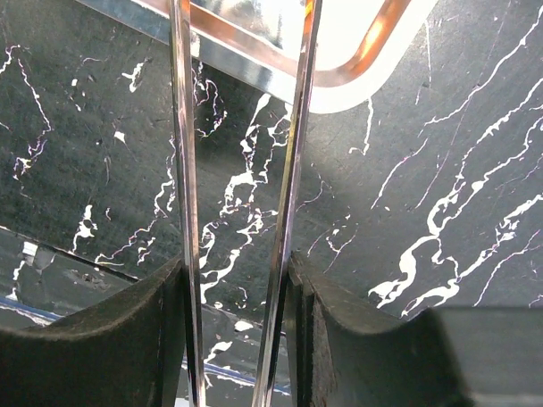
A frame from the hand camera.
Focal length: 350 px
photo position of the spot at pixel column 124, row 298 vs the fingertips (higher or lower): lower
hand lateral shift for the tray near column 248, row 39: right: 5 mm
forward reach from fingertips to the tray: 94 mm
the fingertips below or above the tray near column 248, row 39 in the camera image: below
